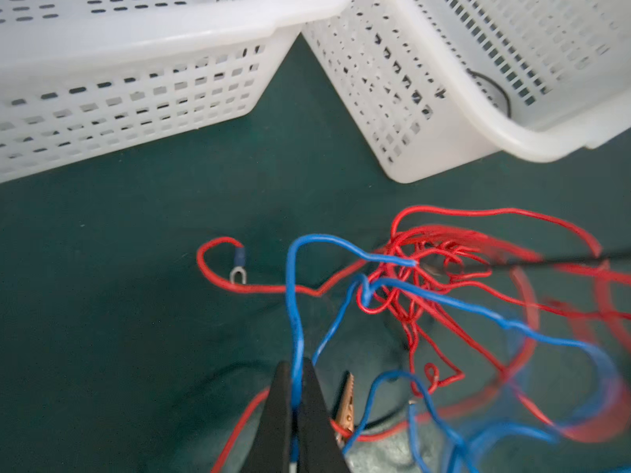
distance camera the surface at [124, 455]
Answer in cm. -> 12.6 centimeters.
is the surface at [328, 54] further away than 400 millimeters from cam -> No.
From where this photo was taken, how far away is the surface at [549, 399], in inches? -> 8.5 inches.
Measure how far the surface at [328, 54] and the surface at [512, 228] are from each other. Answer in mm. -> 217 millimeters.
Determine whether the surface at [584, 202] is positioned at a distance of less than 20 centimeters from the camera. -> No.
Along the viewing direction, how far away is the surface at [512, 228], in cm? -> 25.8 centimeters.
